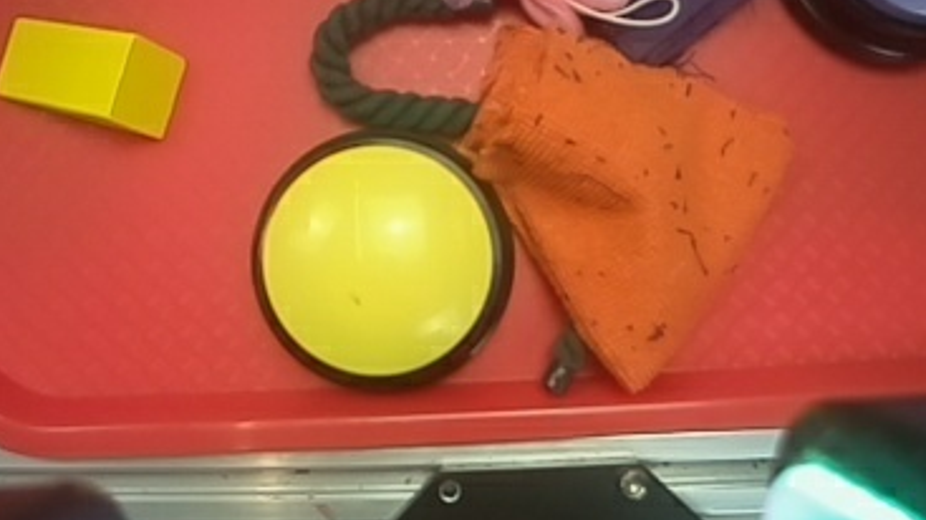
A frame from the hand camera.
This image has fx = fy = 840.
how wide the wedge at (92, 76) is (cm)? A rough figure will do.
3
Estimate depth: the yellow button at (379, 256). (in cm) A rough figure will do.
25
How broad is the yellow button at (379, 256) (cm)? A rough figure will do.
8
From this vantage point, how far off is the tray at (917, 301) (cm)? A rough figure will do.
29
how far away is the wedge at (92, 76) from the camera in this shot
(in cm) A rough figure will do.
27
